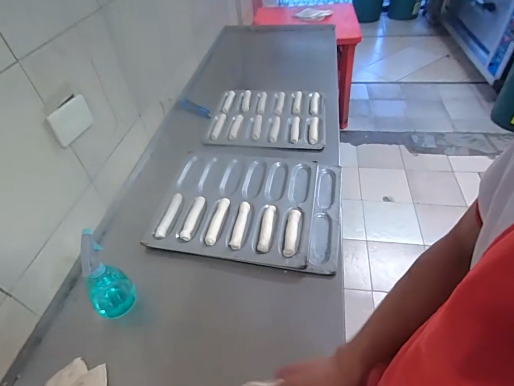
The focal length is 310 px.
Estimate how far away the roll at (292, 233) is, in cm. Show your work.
Edge pixels: (296, 209), (289, 257)
Physical size: about 11.6 cm
Size in the image = sqrt((296 - 289)^2 + (257 - 209)^2) = 49 px
Depth = focal length * physical size / size in the image = 310 * 11.6 / 49 = 73.4 cm
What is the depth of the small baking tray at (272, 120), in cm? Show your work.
Edge pixels: (212, 116), (325, 121)
Physical size: about 40.7 cm
Size in the image = sqrt((325 - 212)^2 + (121 - 116)^2) = 113 px
Depth = focal length * physical size / size in the image = 310 * 40.7 / 113 = 111.7 cm
